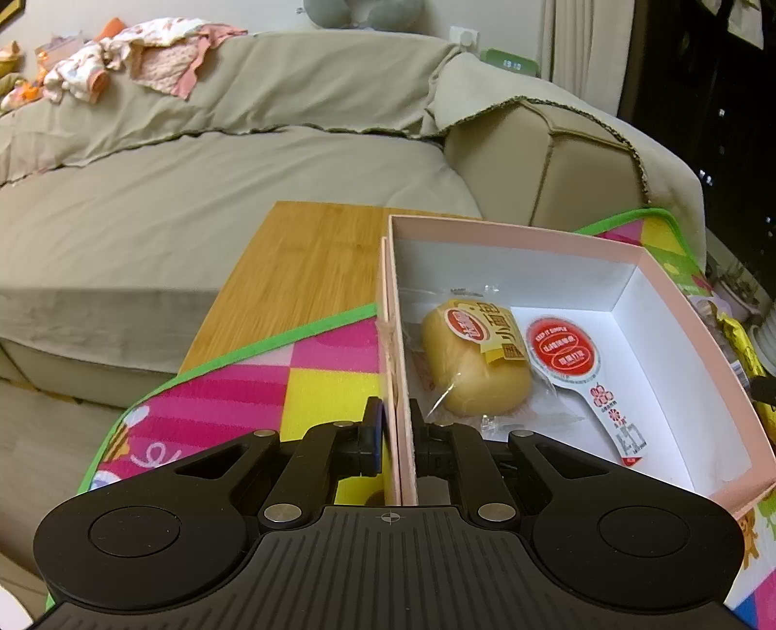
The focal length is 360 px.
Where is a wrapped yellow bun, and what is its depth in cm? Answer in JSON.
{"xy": [471, 378], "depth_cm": 16.3}
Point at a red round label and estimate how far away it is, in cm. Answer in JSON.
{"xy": [565, 352], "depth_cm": 20.1}
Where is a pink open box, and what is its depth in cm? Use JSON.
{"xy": [679, 296], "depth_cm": 16.9}
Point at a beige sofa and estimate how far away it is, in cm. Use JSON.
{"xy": [194, 194], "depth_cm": 49.6}
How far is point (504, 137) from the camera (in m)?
0.421
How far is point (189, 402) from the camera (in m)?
0.169
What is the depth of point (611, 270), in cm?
21.1
